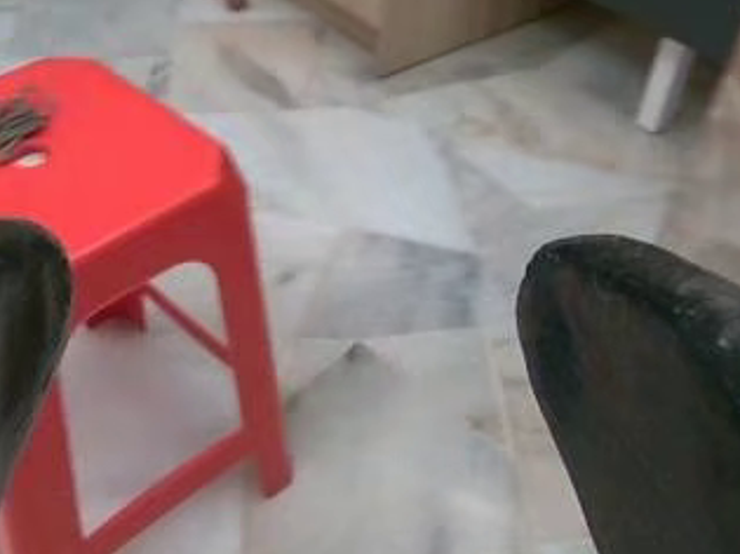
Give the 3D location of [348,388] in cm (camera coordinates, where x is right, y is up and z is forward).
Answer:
(-2.8, -13.5, 114.9)

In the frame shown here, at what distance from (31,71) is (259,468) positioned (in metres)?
0.464

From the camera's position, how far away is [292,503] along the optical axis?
3.356 ft

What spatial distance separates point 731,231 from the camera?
68.2 cm

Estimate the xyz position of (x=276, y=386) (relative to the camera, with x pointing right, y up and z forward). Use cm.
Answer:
(-9.4, -10.7, 92.5)

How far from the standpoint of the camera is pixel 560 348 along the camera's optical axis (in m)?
0.098

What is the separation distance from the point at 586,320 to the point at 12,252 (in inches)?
2.17

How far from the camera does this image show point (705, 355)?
0.073 meters

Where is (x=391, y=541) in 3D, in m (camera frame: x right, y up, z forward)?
(0.020, -0.277, 1.003)

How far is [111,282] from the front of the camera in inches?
27.48

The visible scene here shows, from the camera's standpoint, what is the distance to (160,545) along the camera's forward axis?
3.176 feet

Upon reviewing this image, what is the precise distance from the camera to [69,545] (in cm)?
79.5

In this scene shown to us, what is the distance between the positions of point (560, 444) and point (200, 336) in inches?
37.91

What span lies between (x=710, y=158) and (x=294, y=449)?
1.910 ft

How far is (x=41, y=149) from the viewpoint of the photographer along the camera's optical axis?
0.752 meters

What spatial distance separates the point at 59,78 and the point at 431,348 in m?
0.591

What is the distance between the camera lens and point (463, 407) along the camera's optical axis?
114.4cm
